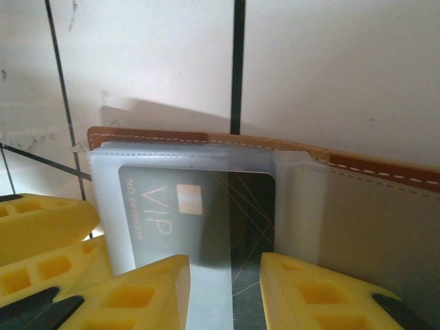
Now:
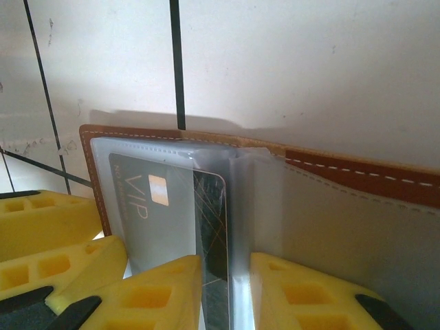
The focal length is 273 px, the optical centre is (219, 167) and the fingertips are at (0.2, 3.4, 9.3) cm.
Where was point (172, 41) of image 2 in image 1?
[232, 32]
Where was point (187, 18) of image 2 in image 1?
[256, 4]
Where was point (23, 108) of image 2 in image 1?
[31, 99]
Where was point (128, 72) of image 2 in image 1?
[171, 64]
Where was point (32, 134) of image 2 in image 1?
[41, 128]
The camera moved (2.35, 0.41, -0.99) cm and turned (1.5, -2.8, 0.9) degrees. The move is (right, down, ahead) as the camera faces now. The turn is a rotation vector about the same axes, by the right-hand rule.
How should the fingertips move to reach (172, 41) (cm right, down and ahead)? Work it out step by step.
Match in image 1: (232, 32)
Lens distortion: small
Without the rotation = (232, 32) rotated by (-1.5, 2.8, -0.9) degrees = (243, 40)
Shift in x = 243 - 172 = 71 px
Pixels from centre = 243 - 219 = 24 px
Depth = (focal length * move right - pixels from centre * move ahead) / shift = (273 * 2.35 - 24 * (-0.99)) / 71 = (641.55 - (-23.76)) / 71 = 665.31 / 71 = 9.4 cm
Right of the camera = (x - centre x) * depth / focal length = (172 - 219) * 9.4 / 273 = -1.6 cm
Down from the camera = (y - centre y) * depth / focal length = (41 - 167) * 9.4 / 273 = -4.3 cm
Offset = (right, down, depth) - fingertips = (-1.6, -4.3, 9.4) - (0.2, 3.4, 9.3) = (-1.8, -7.7, 0.1) cm
Between the fingers? no
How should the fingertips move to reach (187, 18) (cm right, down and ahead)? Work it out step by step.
Match in image 1: (256, 4)
Lens distortion: small
Without the rotation = (256, 4) rotated by (-1.5, 2.8, -0.9) degrees = (267, 12)
Shift in x = 267 - 187 = 80 px
Pixels from centre = 267 - 219 = 48 px
Depth = (focal length * move right - pixels from centre * move ahead) / shift = (273 * 2.35 - 48 * (-0.99)) / 80 = (641.55 - (-47.52)) / 80 = 689.07 / 80 = 8.6 cm
Right of the camera = (x - centre x) * depth / focal length = (187 - 219) * 8.6 / 273 = -1.0 cm
Down from the camera = (y - centre y) * depth / focal length = (18 - 167) * 8.6 / 273 = -4.7 cm
Offset = (right, down, depth) - fingertips = (-1.0, -4.7, 8.6) - (0.2, 3.4, 9.3) = (-1.2, -8.1, -0.7) cm
Between the fingers? no
